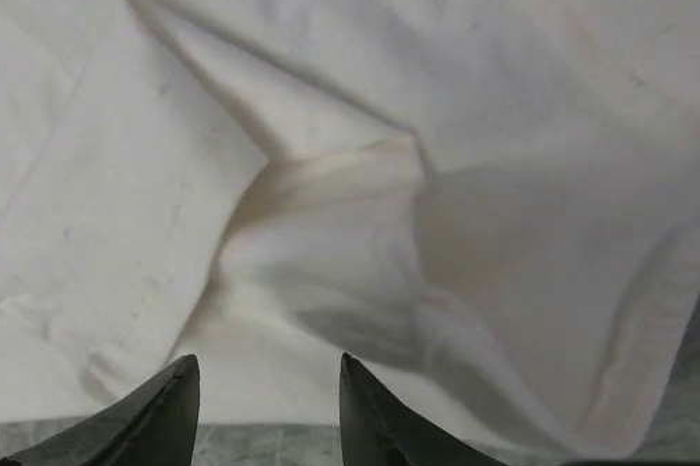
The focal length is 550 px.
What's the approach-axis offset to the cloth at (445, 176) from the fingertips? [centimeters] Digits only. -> 4.1
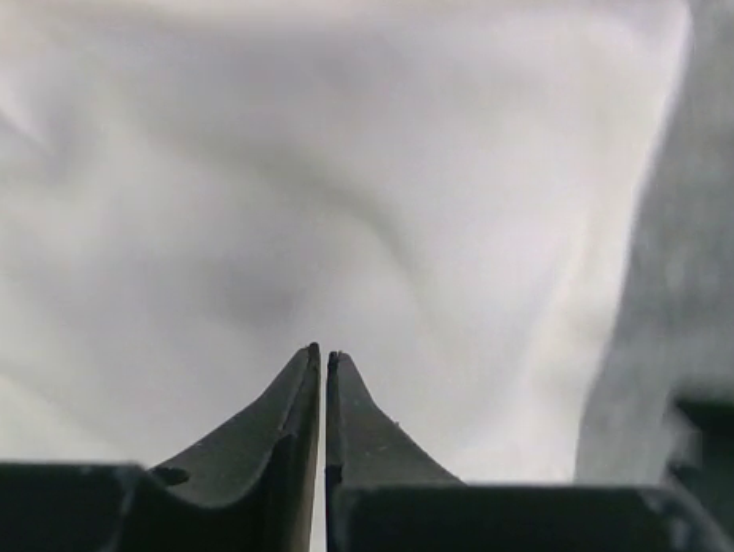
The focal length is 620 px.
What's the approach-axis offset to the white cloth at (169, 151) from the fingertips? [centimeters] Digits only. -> 7.0
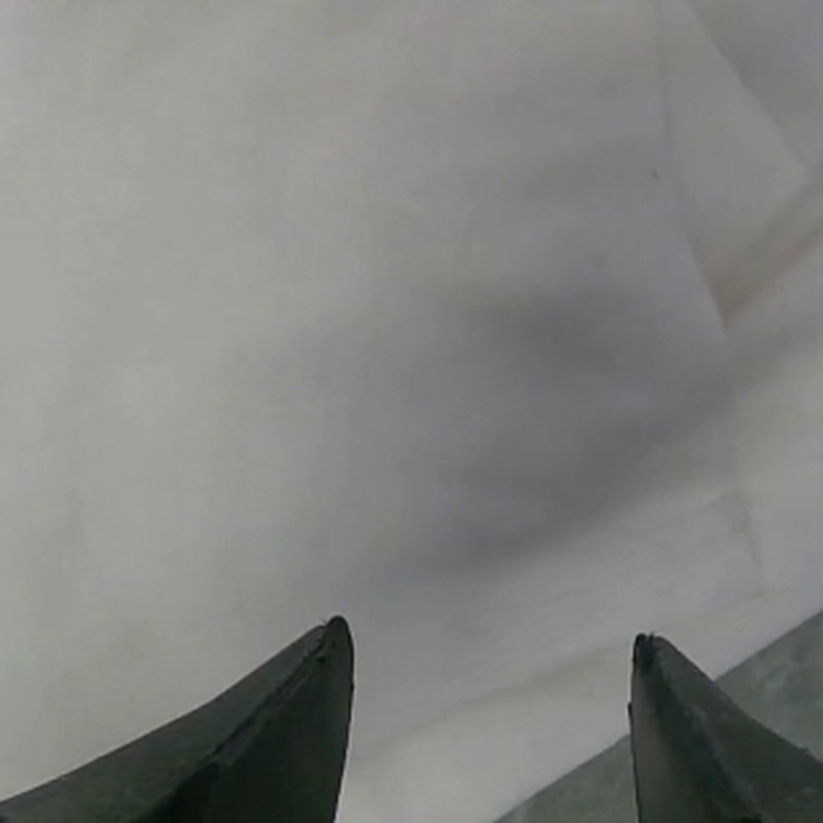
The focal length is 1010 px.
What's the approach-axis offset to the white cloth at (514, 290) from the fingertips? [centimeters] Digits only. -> 8.4
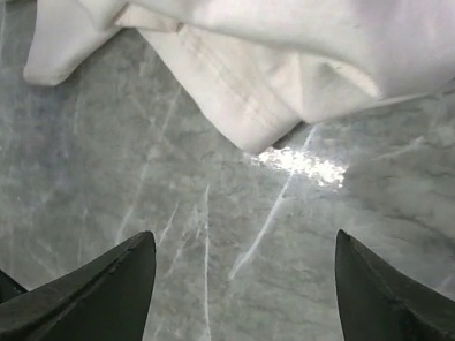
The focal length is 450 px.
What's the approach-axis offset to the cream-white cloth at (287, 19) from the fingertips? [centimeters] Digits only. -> 2.5
